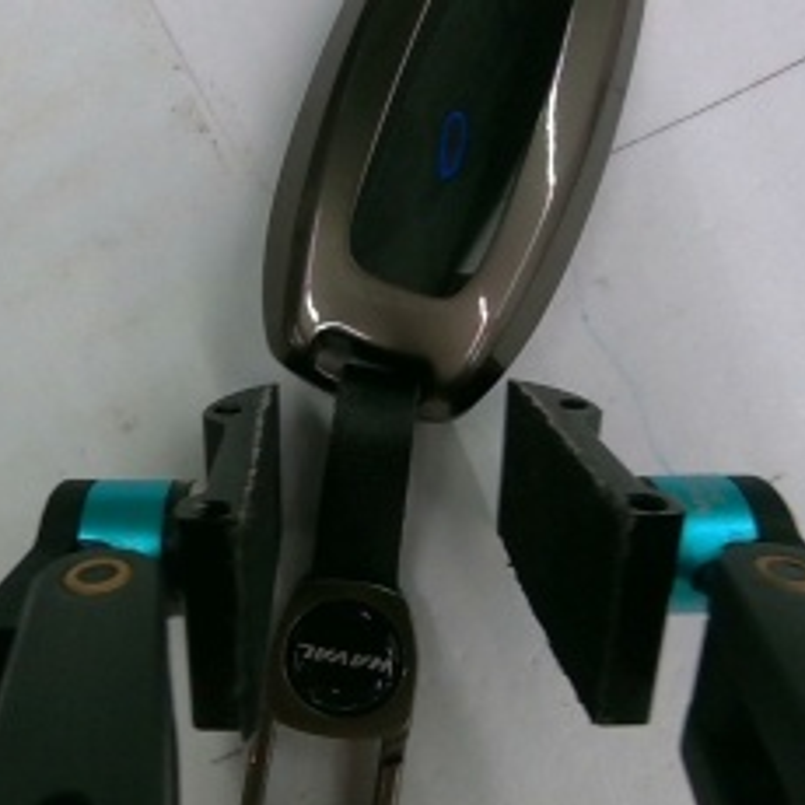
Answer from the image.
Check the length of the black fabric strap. ~2.7 centimetres.
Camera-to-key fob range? ~10.1 centimetres.
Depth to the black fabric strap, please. ~9.5 centimetres.
